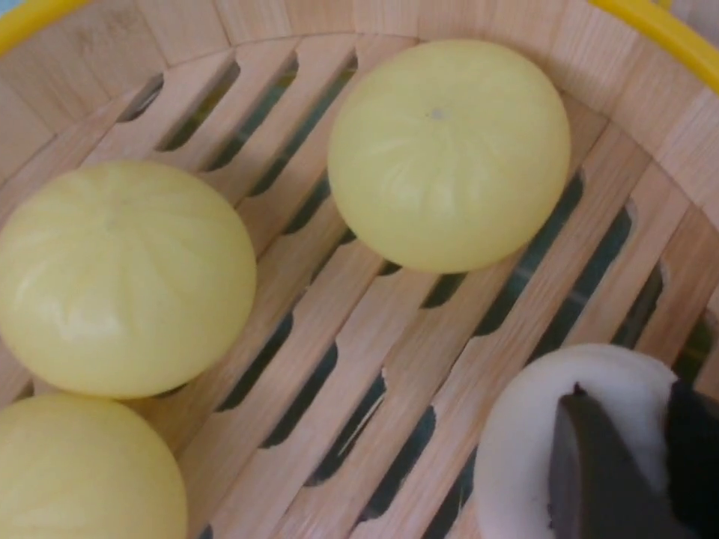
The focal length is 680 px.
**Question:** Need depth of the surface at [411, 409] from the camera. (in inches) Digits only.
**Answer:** 5.6

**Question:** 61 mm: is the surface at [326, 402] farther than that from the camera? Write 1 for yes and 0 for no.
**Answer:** 1

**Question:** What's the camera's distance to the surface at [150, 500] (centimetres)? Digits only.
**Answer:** 11.4

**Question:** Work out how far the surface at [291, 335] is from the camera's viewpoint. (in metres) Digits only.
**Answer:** 0.149

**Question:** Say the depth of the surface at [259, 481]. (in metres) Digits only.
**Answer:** 0.139

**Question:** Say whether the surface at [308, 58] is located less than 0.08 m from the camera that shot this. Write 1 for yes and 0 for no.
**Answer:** 0

